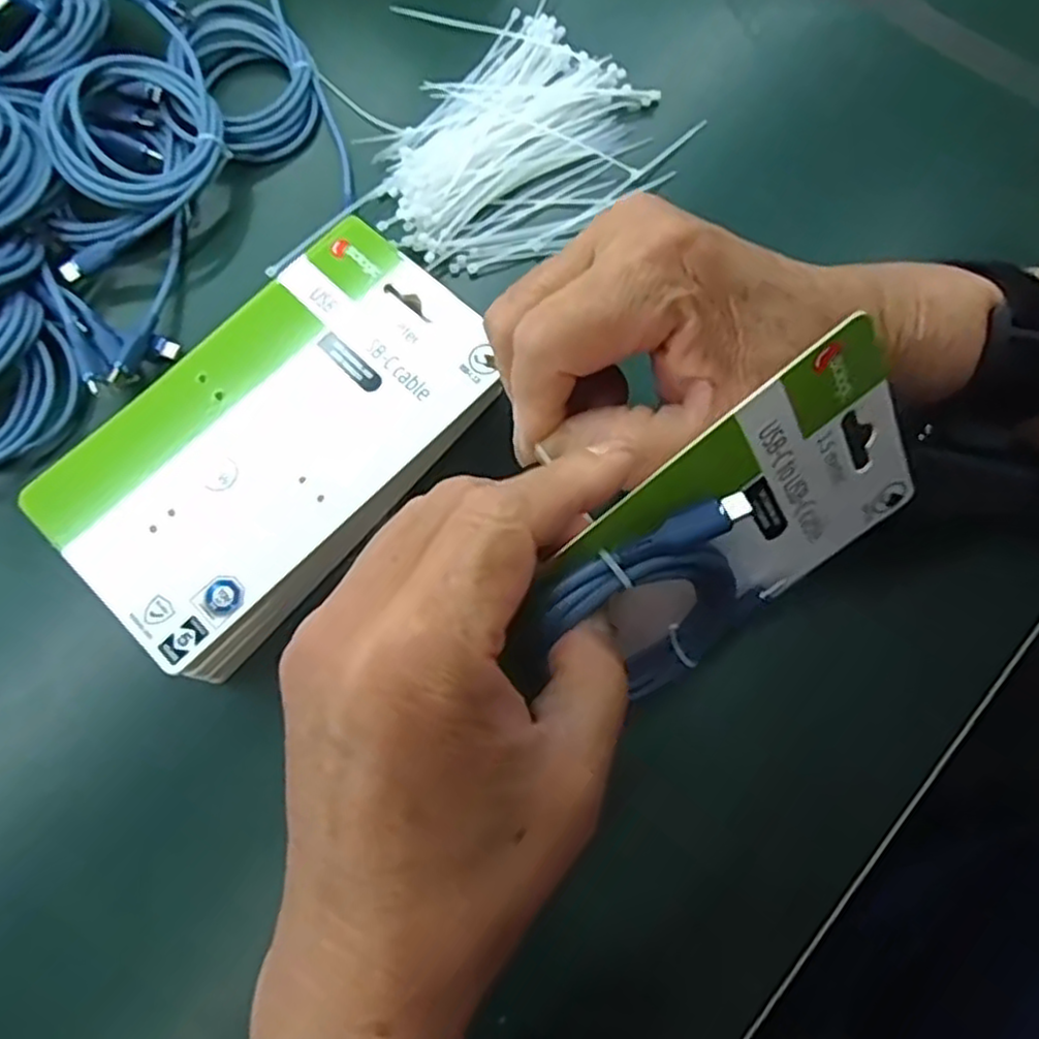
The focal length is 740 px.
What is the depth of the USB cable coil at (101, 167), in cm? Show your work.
Edge pixels: (41, 128), (223, 128)
Physical size ≈ 8.6 cm
Apparent size = 223 - 41 = 182 px
Distance = focal length × physical size / apparent size = 740 × 8.6 / 182 = 35.0 cm
